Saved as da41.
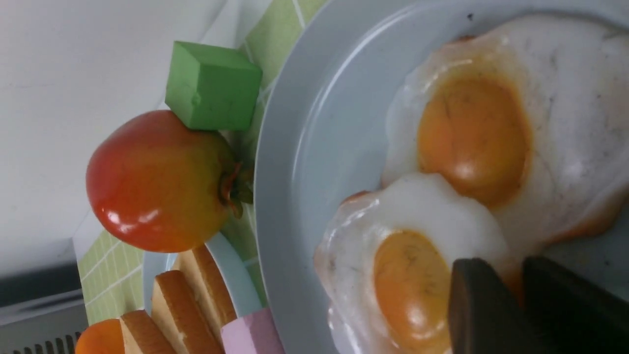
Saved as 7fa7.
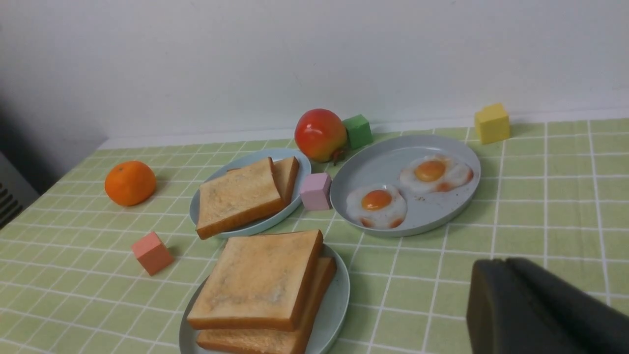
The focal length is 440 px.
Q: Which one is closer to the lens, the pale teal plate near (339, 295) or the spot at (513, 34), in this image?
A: the pale teal plate near (339, 295)
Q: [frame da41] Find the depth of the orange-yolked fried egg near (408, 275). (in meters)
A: 0.140m
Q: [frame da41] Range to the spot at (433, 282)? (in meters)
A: 0.132m
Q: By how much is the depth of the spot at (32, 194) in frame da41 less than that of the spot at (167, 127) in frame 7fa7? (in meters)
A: 0.435m
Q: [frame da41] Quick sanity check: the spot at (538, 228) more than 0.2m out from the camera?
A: no
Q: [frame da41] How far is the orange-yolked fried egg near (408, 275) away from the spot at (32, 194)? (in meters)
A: 0.456m
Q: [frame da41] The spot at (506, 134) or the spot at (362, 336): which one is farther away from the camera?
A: the spot at (362, 336)
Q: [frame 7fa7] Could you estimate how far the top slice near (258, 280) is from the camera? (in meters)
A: 0.455m
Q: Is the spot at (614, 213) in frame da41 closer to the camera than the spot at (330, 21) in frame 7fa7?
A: yes
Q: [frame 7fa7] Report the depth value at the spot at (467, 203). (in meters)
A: 0.495m
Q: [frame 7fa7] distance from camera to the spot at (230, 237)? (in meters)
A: 0.523m
